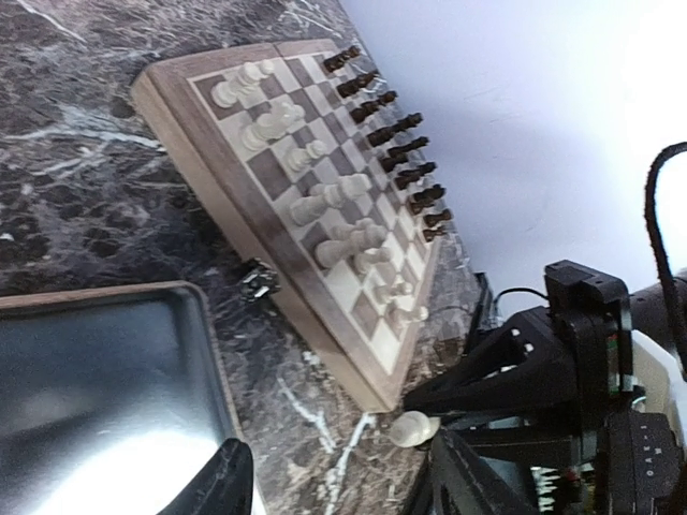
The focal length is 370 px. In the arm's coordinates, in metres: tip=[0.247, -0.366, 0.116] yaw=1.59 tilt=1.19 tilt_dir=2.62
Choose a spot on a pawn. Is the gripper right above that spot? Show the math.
Pawn: pixel (433, 220)
Where the gripper would land: (171, 440)
Error right in the image ≈ 0.267 m
Error up in the image ≈ 0.248 m
Image right, in the arm's axes = (cos(yaw), sin(yaw)) = (cos(1.59), sin(1.59)) = (-0.019, 1.000)
Image up, in the arm's axes = (-sin(yaw), cos(yaw)) = (-1.000, -0.019)
Move = error right · image right + error up · image up = 0.267 · (-0.019, 1.000) + 0.248 · (-1.000, -0.019) = (-0.253, 0.262) m
New position = tip + move = (0.247, -0.366) + (-0.253, 0.262) = (-0.006, -0.104) m
Length of the move = √((-0.253)² + 0.262²) = 0.364 m
Lined up (within 0.02 m)? 0.364 ≥ 0.02, so no
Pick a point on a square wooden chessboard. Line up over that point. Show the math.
Square wooden chessboard: pixel (247, 188)
Where the gripper would land: (171, 440)
Error right in the image ≈ 0.012 m
Error up in the image ≈ 0.141 m
Image right, in the arm's axes = (cos(yaw), sin(yaw)) = (cos(1.59), sin(1.59)) = (-0.019, 1.000)
Image up, in the arm's axes = (-sin(yaw), cos(yaw)) = (-1.000, -0.019)
Move = error right · image right + error up · image up = 0.012 · (-0.019, 1.000) + 0.141 · (-1.000, -0.019) = (-0.141, 0.009) m
New position = tip + move = (0.247, -0.366) + (-0.141, 0.009) = (0.106, -0.357) m
Length of the move = √((-0.141)² + 0.009²) = 0.141 m
Lined up to begin with (within 0.02 m)? 0.141 ≥ 0.02, so no
